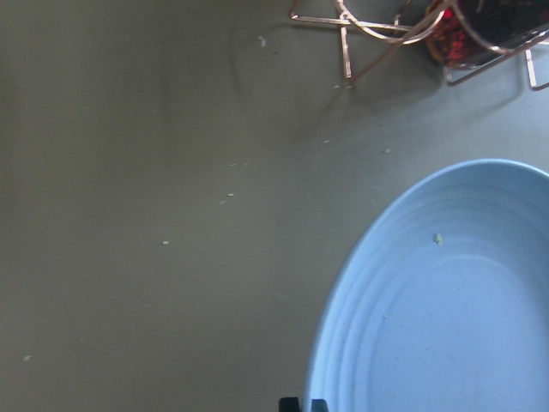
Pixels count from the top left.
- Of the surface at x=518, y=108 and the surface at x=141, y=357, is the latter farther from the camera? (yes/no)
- no
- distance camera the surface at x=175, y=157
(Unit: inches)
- approximately 9.3 inches
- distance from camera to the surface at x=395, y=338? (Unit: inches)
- approximately 7.6 inches
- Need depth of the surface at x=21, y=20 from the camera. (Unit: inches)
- approximately 8.7 inches
